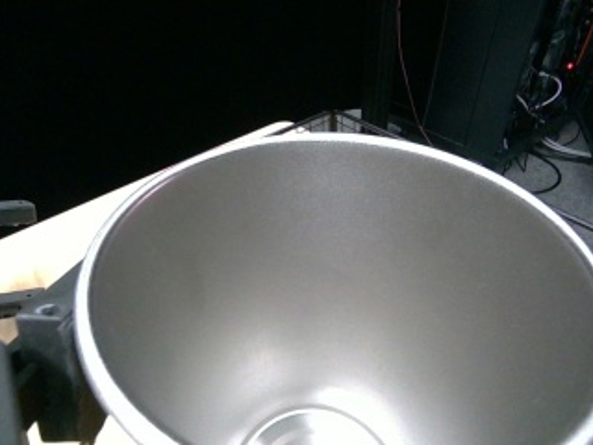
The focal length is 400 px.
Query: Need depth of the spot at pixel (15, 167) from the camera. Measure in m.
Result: 0.81 meters.
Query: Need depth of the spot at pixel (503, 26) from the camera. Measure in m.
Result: 1.35 meters.
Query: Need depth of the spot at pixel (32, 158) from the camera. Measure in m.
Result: 0.82 meters.
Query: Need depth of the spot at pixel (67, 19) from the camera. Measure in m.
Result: 0.76 meters.
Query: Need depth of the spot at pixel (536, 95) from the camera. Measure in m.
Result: 1.60 meters.
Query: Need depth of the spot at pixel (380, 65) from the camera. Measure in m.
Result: 1.39 meters.
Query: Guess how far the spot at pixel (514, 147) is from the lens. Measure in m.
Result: 1.62 meters.
